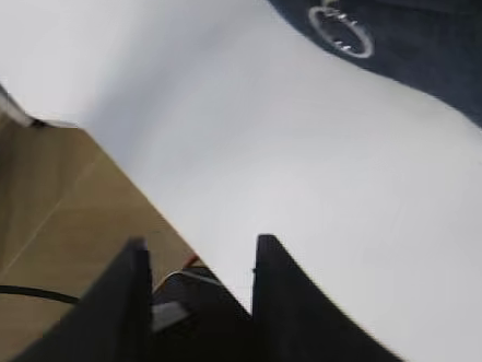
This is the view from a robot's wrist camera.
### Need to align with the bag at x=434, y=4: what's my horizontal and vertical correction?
The move is 8.4 cm right and 4.5 cm up.

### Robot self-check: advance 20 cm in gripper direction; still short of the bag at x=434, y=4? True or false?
False

